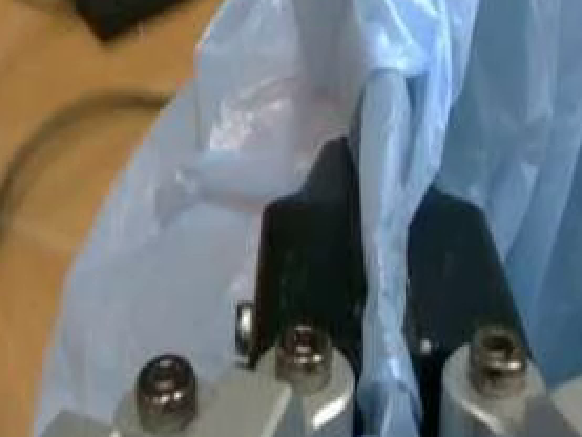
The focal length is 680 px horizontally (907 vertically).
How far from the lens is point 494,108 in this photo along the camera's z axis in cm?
16.2

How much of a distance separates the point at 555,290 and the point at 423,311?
12.9cm

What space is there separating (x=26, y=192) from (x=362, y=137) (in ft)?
1.37

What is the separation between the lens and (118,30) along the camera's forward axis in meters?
0.56

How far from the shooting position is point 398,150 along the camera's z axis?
103 mm

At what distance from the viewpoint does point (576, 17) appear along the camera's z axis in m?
0.16

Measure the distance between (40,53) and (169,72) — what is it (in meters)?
0.10

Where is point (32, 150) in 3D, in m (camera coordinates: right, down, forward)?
(-0.186, -0.037, 0.494)

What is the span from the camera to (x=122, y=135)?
0.51m

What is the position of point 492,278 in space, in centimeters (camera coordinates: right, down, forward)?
(3.0, 0.7, 10.2)

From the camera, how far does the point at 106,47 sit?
55.6 centimetres

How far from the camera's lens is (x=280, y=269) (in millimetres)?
101

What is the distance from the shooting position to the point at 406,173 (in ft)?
0.35

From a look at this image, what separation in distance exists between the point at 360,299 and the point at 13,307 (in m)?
0.38

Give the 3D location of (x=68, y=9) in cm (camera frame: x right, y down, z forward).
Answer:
(-18.9, -13.4, 57.7)

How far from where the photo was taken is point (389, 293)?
0.10 meters
